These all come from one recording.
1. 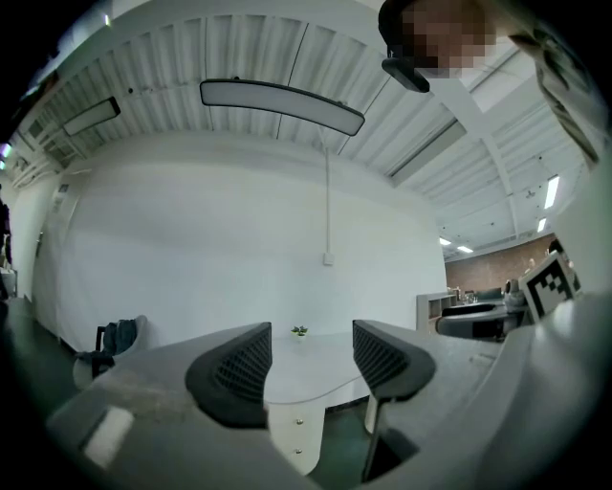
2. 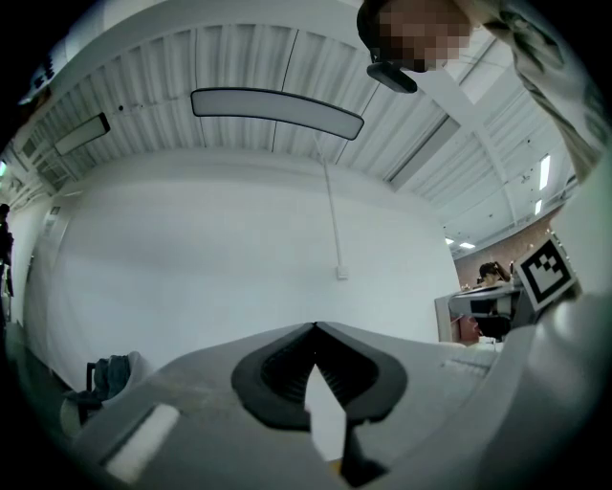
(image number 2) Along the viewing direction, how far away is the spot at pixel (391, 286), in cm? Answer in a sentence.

The spot at pixel (391, 286) sits about 107.2 centimetres away.

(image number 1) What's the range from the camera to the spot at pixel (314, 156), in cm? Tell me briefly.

Roughly 135.9 centimetres from the viewpoint.

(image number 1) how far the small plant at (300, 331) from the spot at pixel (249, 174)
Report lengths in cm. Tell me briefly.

Looks like 125.7 centimetres.

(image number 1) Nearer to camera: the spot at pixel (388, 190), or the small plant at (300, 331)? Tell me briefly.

the small plant at (300, 331)

